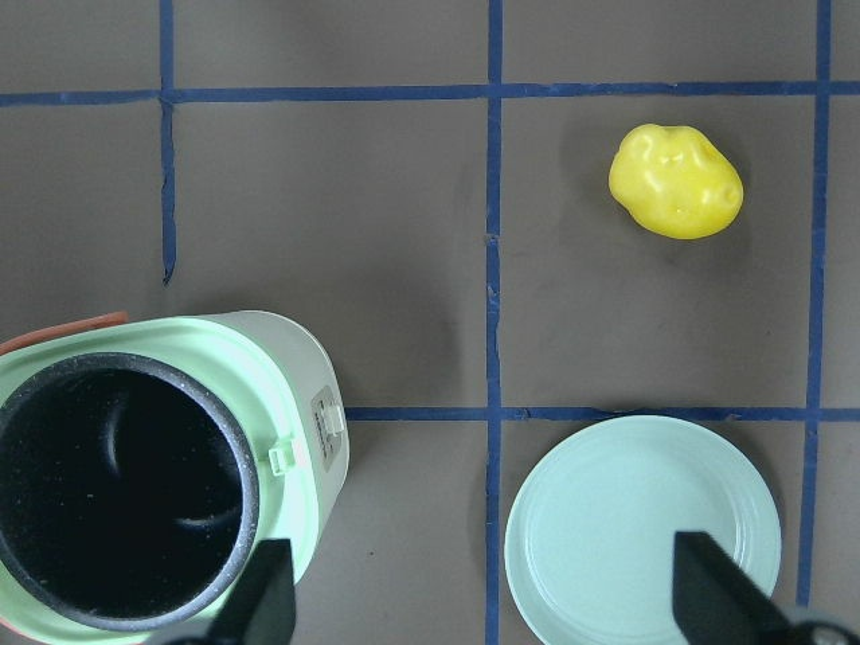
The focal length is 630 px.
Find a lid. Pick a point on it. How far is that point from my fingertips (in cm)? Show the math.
Where the fingertips would meet: pixel (478, 547), depth ≈ 16.0 cm
Lid: pixel (598, 511), depth ≈ 47.2 cm
Ahead = object depth - fingertip depth = 47.2 - 16.0 = 31.2 cm
Right of the fingertips ≈ 11.3 cm
Down from the fingertips ≈ 8.5 cm
Distance = sqrt(ahead^2 + right^2 + down^2) = sqrt(31.2^2 + 11.3^2 + 8.5^2) = 34.3 cm
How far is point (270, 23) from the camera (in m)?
0.461
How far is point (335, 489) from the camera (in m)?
0.385
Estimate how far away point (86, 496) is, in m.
0.377
